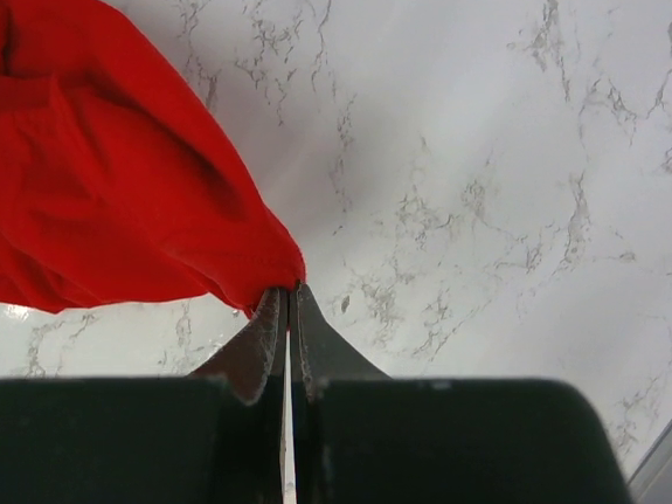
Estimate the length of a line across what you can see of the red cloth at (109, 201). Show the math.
Real size ~ 18.4 cm
Edge pixels: (104, 305), (120, 13)
Apparent size = sqrt((120 - 104)**2 + (305 - 13)**2) = 292 px
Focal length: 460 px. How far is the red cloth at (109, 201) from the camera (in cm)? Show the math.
Depth = focal length * real size / apparent size = 460 * 18.4 / 292 = 29.0 cm
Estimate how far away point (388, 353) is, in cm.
34.5
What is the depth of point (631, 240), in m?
0.343
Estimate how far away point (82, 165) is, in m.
0.266
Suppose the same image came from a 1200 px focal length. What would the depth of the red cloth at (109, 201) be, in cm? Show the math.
Depth = focal length * real size / apparent size = 1200 * 18.4 / 292 = 75.6 cm
